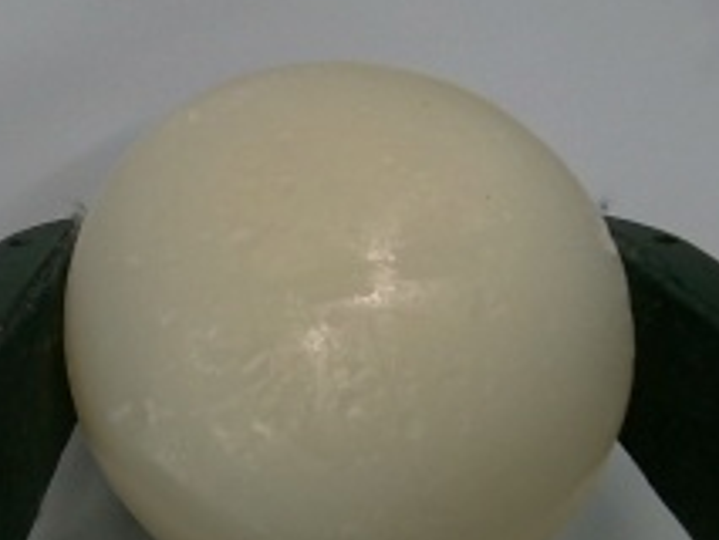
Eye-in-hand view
<question>how about the ball seen at (349, 339), is it farther than 200 mm from the camera
Yes or no?</question>
<answer>no</answer>
<question>Which has more distance from the camera: pixel (599, 79) or pixel (403, 518)?</question>
<answer>pixel (599, 79)</answer>
<question>I'd like the distance from the camera to pixel (501, 197). Give it in millimetres.</question>
<answer>81 mm</answer>
